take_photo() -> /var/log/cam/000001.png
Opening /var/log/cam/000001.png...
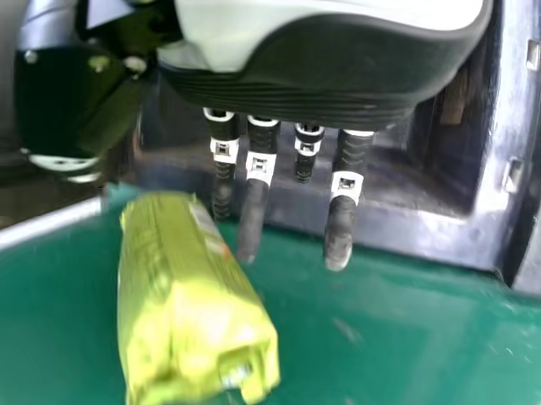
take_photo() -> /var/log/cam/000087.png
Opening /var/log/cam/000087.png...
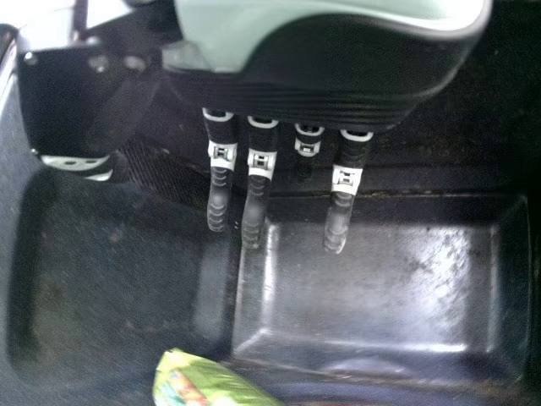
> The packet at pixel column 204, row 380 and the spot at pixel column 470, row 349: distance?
Roughly 25.1 cm.
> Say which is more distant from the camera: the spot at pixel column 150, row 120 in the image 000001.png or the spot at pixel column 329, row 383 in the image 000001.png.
The spot at pixel column 150, row 120 in the image 000001.png lies farther out.
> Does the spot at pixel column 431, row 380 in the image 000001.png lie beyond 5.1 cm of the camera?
yes
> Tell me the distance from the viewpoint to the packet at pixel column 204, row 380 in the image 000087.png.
13.5 cm.
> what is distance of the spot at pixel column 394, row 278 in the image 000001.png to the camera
Somewhere near 20.7 cm.
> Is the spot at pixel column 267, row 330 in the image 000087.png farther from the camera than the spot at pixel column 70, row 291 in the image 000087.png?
yes
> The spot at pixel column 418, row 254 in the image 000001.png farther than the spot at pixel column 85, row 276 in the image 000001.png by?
5.8 cm, approximately.
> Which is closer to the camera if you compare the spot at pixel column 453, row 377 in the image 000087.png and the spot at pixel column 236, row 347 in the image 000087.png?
It looks like the spot at pixel column 453, row 377 in the image 000087.png is nearer.
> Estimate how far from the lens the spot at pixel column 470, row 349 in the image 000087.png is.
About 23.7 cm from the camera.
